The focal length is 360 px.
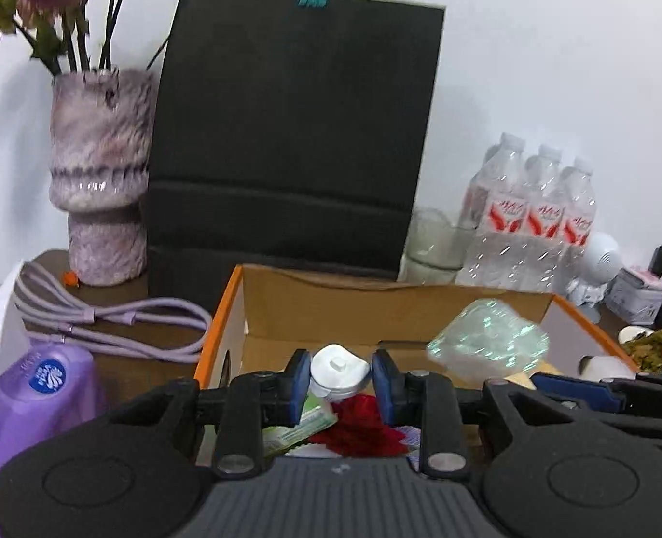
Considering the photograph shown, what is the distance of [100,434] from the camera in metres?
0.059

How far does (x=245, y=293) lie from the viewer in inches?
12.08

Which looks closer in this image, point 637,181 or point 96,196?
point 96,196

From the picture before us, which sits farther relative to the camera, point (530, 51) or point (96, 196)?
point (530, 51)

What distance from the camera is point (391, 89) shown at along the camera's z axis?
289mm

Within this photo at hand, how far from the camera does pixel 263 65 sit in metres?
0.283

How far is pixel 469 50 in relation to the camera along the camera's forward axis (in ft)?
1.209

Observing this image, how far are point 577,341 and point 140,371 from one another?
403 mm

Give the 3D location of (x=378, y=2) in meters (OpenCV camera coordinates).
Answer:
(0.041, -0.244, 0.262)

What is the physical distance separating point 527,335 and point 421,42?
0.257 meters

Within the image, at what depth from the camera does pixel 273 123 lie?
0.990 ft

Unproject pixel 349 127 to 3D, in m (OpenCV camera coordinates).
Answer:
(0.016, -0.126, 0.304)

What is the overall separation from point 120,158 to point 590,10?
2.161 feet

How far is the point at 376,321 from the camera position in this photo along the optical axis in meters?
0.330

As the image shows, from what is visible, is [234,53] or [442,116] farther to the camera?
[442,116]

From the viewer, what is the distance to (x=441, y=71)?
38.2cm

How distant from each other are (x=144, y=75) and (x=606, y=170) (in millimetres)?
643

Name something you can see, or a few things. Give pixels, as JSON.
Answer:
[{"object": "green-and-white packet", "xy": [303, 427]}, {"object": "lilac cable", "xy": [113, 323]}, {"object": "purple tissue pack", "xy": [40, 395]}]
